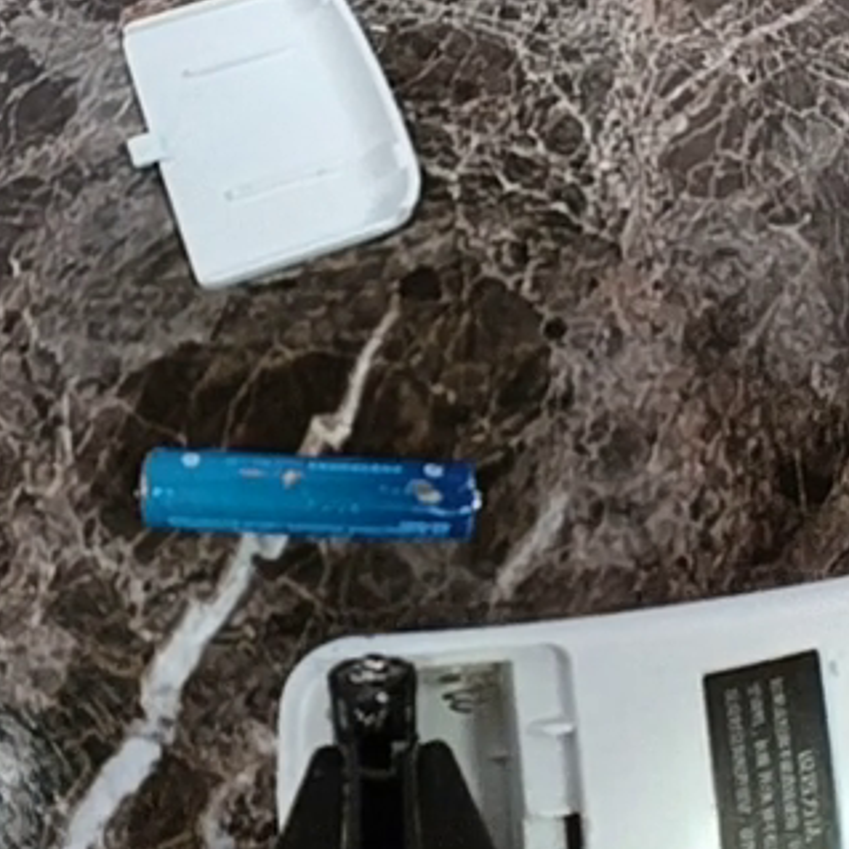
Query: Distance of the small white cover @ (275, 139) relative to the blue battery @ (200, 491)?
Result: 5.5 cm
Query: What's the camera's distance to the small white cover @ (275, 139)?
Result: 13.7 cm
Query: Let me know the depth of the blue battery.
Result: 11.2 cm
Query: What would the blue battery measure tip to tip?
Result: 4.2 cm
